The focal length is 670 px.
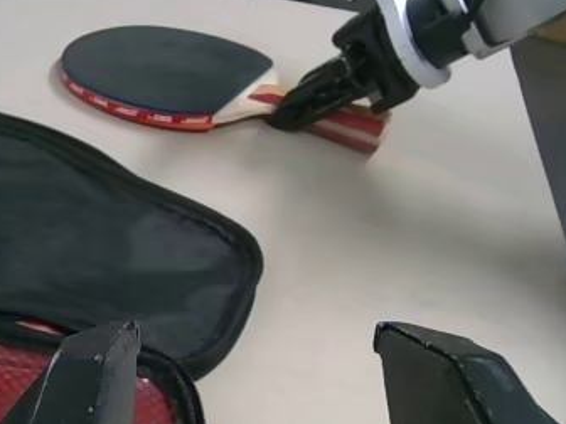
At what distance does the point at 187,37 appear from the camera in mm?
595

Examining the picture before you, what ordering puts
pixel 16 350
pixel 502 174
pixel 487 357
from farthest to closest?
1. pixel 502 174
2. pixel 16 350
3. pixel 487 357

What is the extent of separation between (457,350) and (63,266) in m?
0.28

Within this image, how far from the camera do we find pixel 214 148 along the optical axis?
18.17 inches

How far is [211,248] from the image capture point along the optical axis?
36.1 centimetres

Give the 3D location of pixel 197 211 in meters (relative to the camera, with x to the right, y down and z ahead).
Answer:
(-0.049, 0.000, 0.379)

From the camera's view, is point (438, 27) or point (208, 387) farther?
point (438, 27)

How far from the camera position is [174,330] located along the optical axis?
306 mm

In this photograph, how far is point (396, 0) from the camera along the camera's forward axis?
1.355 ft

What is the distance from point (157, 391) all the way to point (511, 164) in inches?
13.82

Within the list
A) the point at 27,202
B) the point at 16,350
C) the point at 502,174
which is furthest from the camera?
the point at 502,174

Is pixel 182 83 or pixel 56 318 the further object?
pixel 182 83

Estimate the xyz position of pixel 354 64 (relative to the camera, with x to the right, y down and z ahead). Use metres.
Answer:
(0.045, -0.095, 0.453)

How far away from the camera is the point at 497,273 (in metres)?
0.40

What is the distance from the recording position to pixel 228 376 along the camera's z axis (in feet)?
0.96

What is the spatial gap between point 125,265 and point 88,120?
0.557 ft

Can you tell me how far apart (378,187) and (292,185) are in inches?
2.34

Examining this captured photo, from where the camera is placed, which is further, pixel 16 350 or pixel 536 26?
pixel 536 26

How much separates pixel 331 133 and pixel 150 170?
141mm

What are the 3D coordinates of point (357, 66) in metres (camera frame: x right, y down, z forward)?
(0.047, -0.093, 0.453)

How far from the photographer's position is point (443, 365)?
0.08m

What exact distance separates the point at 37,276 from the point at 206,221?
0.10 meters

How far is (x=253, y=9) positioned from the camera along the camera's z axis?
708 mm
